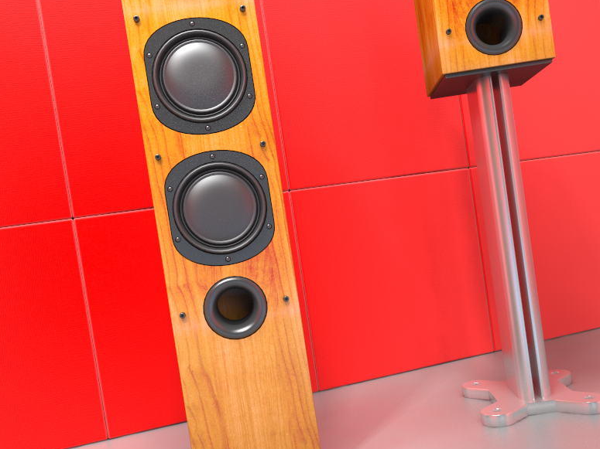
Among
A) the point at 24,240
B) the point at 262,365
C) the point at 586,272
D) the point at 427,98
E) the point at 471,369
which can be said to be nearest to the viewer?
the point at 262,365

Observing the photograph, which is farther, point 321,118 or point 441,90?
point 321,118

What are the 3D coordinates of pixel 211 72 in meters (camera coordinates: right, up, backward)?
(-0.14, 0.24, -1.09)

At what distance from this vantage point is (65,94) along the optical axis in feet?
5.06

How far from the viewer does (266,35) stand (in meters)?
1.68

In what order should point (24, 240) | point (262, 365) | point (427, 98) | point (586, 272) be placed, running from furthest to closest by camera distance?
point (586, 272)
point (427, 98)
point (24, 240)
point (262, 365)

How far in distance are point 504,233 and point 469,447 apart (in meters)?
0.40

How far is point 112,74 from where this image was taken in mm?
1572

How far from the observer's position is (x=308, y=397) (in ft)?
3.62

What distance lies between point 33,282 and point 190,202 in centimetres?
60

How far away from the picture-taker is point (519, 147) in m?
1.86

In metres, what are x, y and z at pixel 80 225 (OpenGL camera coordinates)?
(-0.48, 0.00, -1.54)

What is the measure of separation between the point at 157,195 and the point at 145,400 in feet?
2.18

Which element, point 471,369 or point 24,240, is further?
point 471,369

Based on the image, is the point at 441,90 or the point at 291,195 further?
the point at 291,195

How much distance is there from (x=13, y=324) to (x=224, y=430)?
65 centimetres

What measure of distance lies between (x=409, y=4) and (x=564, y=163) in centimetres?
62

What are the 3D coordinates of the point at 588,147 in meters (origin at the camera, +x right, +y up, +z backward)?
(0.82, 0.22, -1.93)

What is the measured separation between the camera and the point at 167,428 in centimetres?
155

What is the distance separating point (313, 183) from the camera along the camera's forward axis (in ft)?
5.55

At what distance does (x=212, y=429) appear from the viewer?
1.09 m

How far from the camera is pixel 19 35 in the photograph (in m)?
1.52

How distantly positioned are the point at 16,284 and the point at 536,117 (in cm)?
138
